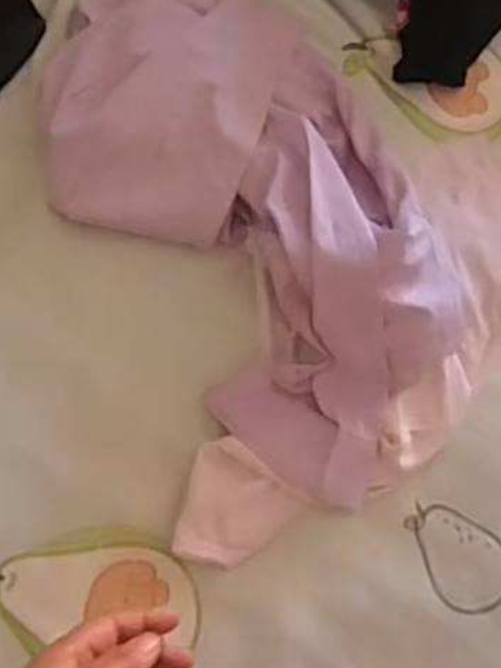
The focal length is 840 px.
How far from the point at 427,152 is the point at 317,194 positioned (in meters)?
0.179

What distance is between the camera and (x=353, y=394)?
76.0 centimetres

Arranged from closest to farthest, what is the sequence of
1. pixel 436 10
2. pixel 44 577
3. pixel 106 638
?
pixel 106 638 → pixel 44 577 → pixel 436 10

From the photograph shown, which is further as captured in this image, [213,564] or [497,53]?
[497,53]

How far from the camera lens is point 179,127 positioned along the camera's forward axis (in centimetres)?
75.5

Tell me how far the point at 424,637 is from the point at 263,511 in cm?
18.2

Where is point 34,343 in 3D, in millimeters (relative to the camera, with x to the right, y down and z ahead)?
(-191, 7, 755)

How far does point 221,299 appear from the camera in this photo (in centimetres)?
78.4

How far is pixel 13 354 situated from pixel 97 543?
178 mm

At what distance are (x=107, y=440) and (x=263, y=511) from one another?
0.150m

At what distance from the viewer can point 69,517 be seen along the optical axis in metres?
0.742

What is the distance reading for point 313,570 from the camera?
76.6 centimetres

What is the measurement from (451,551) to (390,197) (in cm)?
32.7

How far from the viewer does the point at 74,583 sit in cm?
72.7

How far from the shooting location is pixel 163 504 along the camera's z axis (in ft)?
2.471

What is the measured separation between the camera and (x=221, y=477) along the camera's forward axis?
0.750 metres

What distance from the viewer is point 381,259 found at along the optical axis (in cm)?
70.2

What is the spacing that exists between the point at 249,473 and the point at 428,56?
0.465m

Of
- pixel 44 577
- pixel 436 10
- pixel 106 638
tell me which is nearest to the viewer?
pixel 106 638

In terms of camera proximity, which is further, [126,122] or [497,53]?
[497,53]

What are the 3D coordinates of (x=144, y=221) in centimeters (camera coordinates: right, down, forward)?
(-9.7, -10.4, 77.5)

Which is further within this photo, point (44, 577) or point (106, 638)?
point (44, 577)

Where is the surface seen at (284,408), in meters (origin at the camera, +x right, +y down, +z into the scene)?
(0.031, 0.067, 0.770)
